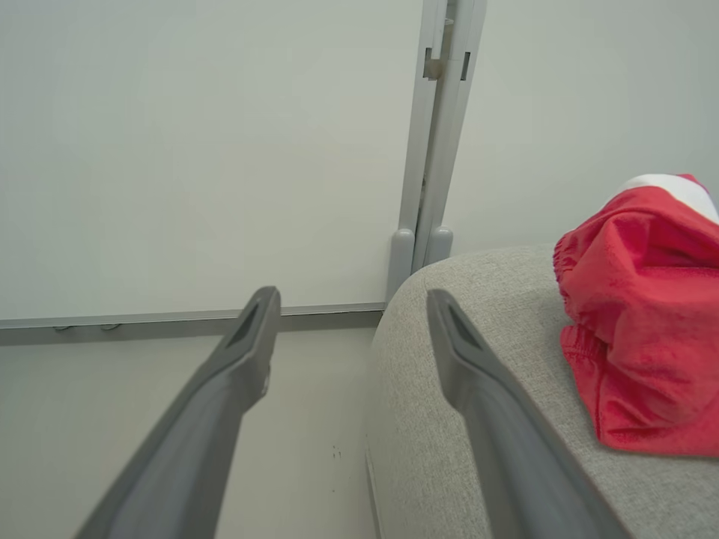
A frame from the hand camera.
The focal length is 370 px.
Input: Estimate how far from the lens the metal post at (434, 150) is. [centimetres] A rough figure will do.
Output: Around 58 cm.
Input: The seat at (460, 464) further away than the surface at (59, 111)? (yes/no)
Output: no
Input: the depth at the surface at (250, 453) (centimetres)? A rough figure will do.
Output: The camera is 52 cm from the surface at (250, 453).
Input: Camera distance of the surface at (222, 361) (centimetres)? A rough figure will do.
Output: The depth is 8 cm.
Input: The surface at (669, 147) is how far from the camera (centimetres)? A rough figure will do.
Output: Close to 62 cm.
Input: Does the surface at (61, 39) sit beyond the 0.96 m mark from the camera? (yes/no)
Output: no
